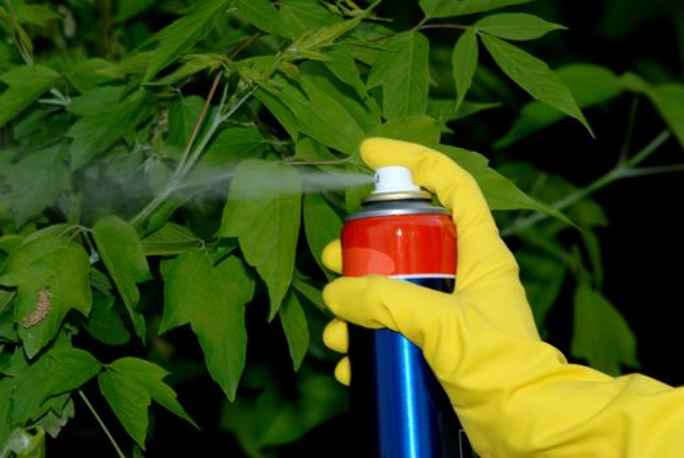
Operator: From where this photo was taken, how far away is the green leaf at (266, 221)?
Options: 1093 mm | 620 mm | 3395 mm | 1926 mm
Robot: 1093 mm
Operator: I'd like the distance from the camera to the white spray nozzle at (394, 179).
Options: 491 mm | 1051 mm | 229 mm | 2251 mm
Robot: 1051 mm
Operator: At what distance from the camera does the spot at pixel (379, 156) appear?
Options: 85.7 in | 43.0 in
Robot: 43.0 in
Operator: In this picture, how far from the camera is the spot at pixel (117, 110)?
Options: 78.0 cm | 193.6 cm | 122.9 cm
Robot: 122.9 cm
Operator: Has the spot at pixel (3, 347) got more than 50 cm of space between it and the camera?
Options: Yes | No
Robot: Yes
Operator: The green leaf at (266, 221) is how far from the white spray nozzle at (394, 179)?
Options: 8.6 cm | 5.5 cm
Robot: 8.6 cm
